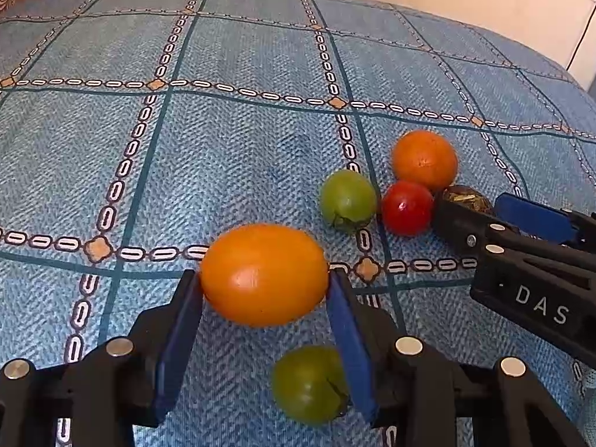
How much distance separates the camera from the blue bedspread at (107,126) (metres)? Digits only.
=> 0.203
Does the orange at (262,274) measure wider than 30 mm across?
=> Yes
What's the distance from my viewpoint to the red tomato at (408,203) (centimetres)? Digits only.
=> 16.4
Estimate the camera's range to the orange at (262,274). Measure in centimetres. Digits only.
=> 10.8
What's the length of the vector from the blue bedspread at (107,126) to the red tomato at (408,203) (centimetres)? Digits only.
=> 17.6
